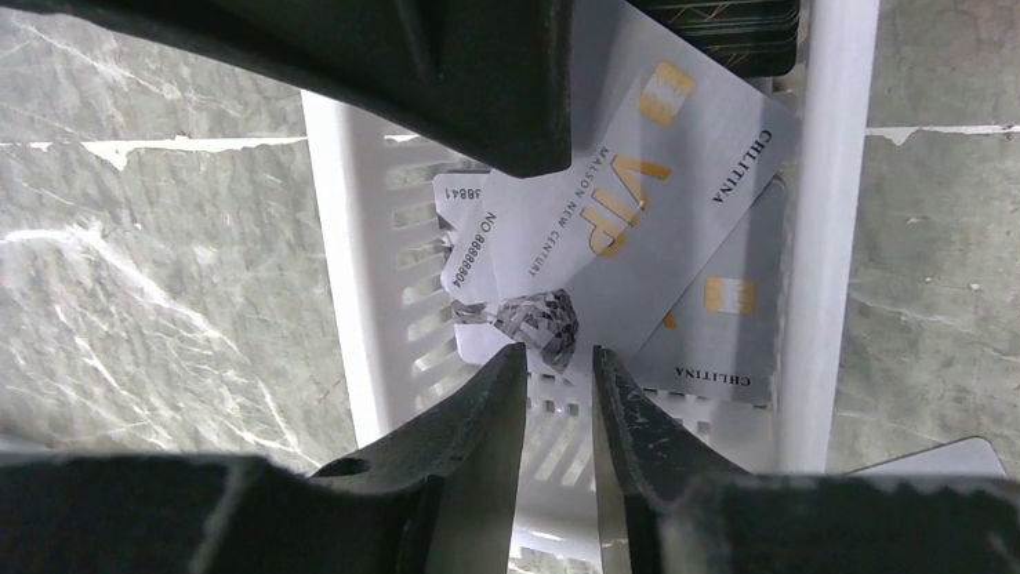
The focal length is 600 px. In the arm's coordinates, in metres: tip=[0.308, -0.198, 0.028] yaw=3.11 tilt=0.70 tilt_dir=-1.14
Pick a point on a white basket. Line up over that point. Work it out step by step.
White basket: at (376, 164)
Where the gripper would land: (569, 350)
Offset right in the picture ≈ -0.038 m
Offset up in the picture ≈ 0.048 m
Picture right, in the arm's axes = (cos(yaw), sin(yaw)) = (cos(3.11), sin(3.11)) = (-1.000, 0.032)
Picture up, in the arm's axes = (-sin(yaw), cos(yaw)) = (-0.032, -1.000)
Move = offset right × picture right + offset up × picture up = -0.038 × (-1.000, 0.032) + 0.048 × (-0.032, -1.000) = (0.036, -0.049) m
Goal = tip + move = (0.308, -0.198) + (0.036, -0.049) = (0.344, -0.247) m
Length of the move = √(0.036² + (-0.049)²) = 0.061 m
Already lined up (within 0.02 m)? 0.061 ≥ 0.02, so no
